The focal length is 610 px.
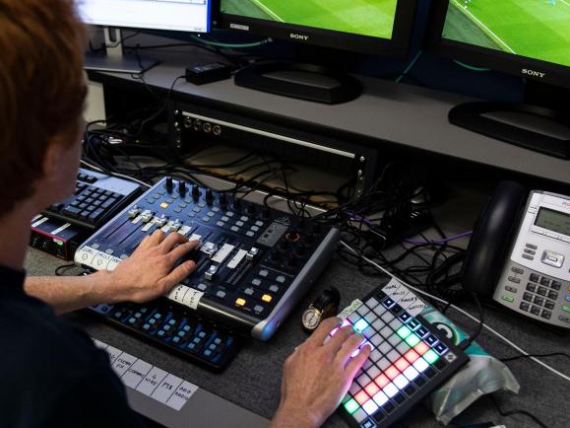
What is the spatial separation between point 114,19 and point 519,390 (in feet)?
4.31

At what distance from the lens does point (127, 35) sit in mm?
1905

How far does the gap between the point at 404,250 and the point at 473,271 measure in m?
0.20

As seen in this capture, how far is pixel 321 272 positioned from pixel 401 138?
0.34m

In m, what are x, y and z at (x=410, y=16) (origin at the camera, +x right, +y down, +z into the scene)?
(0.28, -0.45, 1.38)

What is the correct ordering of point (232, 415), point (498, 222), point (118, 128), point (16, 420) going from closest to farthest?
point (16, 420) → point (232, 415) → point (498, 222) → point (118, 128)

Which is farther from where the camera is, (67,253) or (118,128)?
(118,128)

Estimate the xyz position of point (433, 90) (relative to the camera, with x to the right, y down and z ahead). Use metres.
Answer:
(0.38, -0.32, 1.58)

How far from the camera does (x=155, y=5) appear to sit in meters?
1.58

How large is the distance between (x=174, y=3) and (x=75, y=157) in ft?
3.34

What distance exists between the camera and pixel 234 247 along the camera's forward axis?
1.13m

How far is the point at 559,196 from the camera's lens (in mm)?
1107

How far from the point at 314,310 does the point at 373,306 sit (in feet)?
0.32

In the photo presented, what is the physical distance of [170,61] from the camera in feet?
5.54

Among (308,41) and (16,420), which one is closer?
(16,420)

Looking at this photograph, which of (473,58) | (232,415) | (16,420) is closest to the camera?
(16,420)

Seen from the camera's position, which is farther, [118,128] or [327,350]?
[118,128]

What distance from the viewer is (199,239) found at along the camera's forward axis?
3.73 ft

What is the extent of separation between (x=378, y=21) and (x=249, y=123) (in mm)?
384

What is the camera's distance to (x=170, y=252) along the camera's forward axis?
1072 mm

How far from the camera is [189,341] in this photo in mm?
979

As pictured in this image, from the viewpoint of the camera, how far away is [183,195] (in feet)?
4.19

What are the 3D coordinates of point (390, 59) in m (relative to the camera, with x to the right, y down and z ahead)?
(0.28, -0.42, 1.65)
